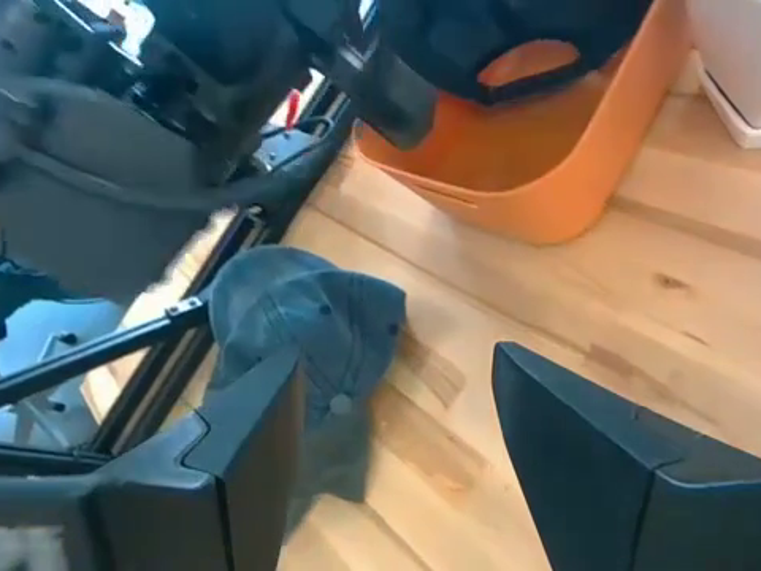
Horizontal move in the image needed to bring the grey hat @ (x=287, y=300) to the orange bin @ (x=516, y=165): right.
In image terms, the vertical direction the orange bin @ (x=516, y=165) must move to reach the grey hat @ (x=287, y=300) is down.
